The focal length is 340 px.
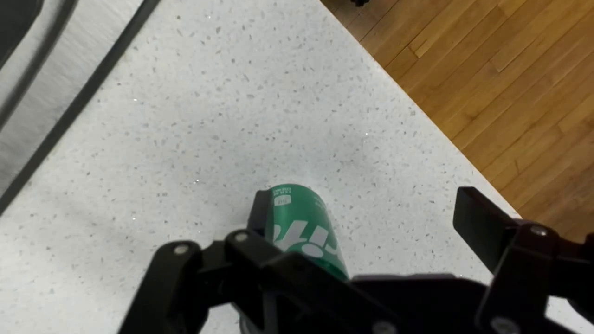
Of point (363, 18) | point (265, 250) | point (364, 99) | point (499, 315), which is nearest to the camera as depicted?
point (499, 315)

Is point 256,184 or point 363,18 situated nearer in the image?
point 256,184

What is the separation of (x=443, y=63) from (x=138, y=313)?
1190mm

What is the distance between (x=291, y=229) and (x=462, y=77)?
3.700ft

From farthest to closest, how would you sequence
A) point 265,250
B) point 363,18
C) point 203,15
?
point 363,18 > point 203,15 > point 265,250

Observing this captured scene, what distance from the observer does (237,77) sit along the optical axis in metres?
0.220

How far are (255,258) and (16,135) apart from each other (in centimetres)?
21.0

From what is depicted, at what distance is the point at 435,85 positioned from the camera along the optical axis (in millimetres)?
1120

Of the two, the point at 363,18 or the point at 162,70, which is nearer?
the point at 162,70

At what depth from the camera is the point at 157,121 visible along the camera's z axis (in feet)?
0.739

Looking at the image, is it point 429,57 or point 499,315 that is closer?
point 499,315

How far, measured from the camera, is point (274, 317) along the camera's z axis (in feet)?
0.314

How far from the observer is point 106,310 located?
0.887 feet

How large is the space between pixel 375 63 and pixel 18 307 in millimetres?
325

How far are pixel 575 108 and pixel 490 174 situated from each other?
0.355 meters

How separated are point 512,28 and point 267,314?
4.203 ft

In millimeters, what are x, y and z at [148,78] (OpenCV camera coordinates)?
(-97, -54, 216)

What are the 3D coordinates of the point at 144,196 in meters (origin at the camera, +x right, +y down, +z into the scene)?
(-0.111, 0.024, 0.242)

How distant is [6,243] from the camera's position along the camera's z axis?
0.245 metres

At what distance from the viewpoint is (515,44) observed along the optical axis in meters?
1.094

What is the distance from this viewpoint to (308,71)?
22.2 centimetres

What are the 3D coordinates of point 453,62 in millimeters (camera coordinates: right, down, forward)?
(498, -326, 1100)

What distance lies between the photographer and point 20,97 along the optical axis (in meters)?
0.213
